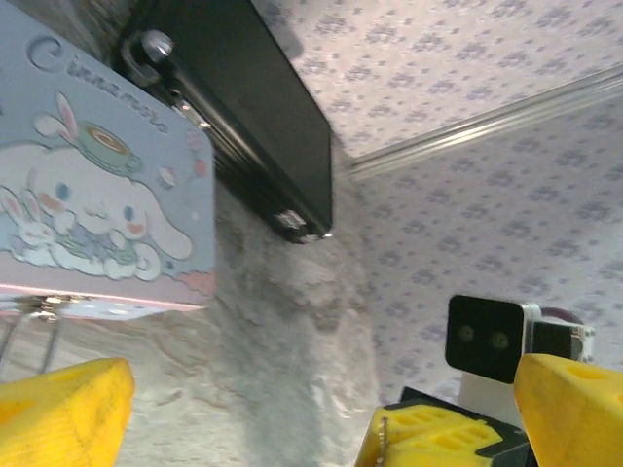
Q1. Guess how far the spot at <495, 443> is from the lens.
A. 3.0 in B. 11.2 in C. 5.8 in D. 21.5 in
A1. C. 5.8 in

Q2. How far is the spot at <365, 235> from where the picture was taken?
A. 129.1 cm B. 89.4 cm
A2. B. 89.4 cm

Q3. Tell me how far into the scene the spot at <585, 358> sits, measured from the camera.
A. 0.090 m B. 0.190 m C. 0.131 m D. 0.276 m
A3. B. 0.190 m

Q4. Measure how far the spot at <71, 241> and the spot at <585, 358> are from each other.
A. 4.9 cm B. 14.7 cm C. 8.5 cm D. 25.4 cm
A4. D. 25.4 cm

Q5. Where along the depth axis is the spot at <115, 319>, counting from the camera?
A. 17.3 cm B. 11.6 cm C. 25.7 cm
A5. C. 25.7 cm

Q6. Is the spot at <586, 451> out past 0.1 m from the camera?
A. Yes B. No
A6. B. No

